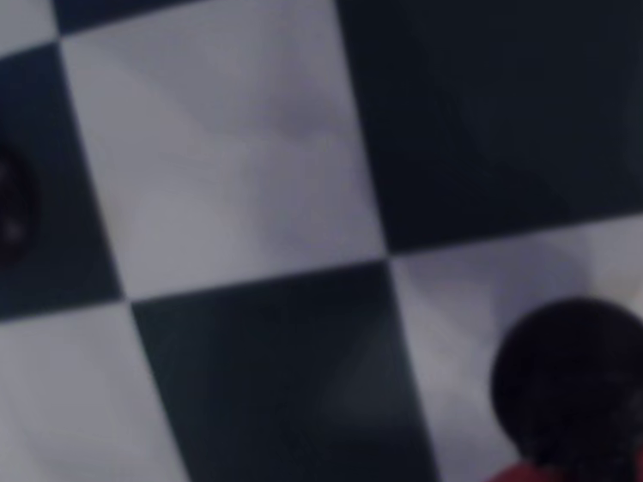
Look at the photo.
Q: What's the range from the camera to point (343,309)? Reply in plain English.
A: The depth of point (343,309) is 0.139 m.
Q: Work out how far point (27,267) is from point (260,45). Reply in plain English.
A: The distance from point (27,267) to point (260,45) is 0.047 m.
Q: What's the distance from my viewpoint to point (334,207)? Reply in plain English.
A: As far as I can tell, point (334,207) is 0.134 m from the camera.
